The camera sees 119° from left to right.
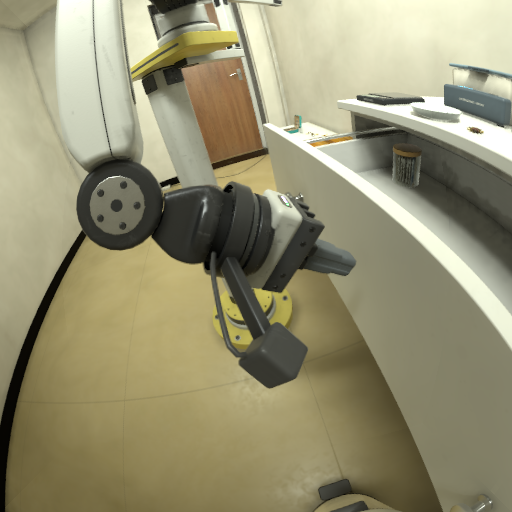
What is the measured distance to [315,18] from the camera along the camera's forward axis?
3.348 feet

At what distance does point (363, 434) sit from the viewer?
1.970 feet

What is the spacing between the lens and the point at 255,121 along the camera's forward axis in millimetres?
2725

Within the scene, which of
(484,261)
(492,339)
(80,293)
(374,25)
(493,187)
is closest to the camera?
(492,339)

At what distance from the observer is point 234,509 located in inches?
19.04

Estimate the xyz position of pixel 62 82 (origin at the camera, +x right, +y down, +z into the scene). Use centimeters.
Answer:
(-11.1, -9.9, 8.5)

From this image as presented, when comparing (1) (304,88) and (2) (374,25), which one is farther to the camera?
(1) (304,88)

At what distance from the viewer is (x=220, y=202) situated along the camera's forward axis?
0.149 metres

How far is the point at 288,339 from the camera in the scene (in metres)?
0.116

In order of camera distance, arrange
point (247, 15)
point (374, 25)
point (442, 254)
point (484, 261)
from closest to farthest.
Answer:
point (442, 254) → point (484, 261) → point (374, 25) → point (247, 15)

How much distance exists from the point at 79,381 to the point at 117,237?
135.4 centimetres

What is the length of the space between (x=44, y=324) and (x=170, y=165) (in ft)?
6.726

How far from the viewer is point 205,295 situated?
1245 mm

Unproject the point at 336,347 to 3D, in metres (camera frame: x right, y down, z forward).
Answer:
(0.310, 0.353, 0.875)

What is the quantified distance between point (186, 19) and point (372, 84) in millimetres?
1001

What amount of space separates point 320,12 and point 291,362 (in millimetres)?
1776

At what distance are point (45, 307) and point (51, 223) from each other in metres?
0.815

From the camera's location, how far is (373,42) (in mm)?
745

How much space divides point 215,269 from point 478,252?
17.94 inches

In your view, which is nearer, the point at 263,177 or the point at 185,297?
the point at 185,297

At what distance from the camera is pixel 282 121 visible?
247.2 centimetres

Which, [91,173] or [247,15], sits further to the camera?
[247,15]

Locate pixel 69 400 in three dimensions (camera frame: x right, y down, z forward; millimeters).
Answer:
(-959, 743, 859)
